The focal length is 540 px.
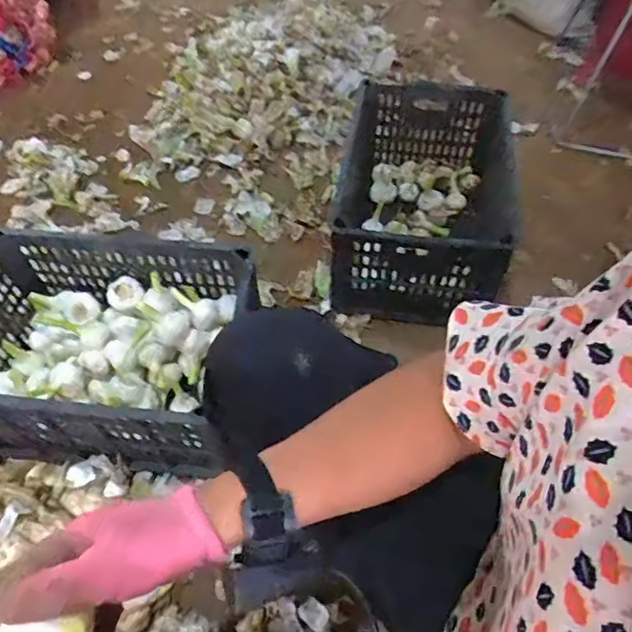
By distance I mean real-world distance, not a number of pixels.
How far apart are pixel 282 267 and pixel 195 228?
0.674 ft

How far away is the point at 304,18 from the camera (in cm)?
141.9

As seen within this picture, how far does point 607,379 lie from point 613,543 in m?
0.072

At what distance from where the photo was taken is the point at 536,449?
31.5 cm

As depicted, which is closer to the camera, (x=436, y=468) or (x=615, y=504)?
(x=615, y=504)

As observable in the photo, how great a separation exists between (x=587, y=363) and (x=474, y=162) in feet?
3.226

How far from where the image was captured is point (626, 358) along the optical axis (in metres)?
0.247

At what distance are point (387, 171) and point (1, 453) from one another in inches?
35.33

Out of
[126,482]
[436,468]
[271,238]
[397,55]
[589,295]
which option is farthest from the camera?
[397,55]

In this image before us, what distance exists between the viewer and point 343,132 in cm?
134.0

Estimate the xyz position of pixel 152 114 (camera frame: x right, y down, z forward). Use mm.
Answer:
(-408, -502, 1348)

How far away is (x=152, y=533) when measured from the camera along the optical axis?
34.8 centimetres

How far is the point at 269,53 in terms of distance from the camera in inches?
52.67

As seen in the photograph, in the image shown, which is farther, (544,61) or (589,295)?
(544,61)

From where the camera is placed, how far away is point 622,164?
51.67 inches

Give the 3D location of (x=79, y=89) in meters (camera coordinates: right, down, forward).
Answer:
(-0.629, -0.604, 1.440)

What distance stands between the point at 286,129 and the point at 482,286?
67.2 cm

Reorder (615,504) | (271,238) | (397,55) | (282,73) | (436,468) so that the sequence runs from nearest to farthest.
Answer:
1. (615,504)
2. (436,468)
3. (271,238)
4. (282,73)
5. (397,55)

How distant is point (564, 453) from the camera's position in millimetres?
273

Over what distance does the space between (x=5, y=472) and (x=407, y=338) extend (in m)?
0.705

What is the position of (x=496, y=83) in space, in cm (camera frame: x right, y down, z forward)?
(56.8, -73.4, 170.4)

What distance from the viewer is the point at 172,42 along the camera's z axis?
1.499 metres
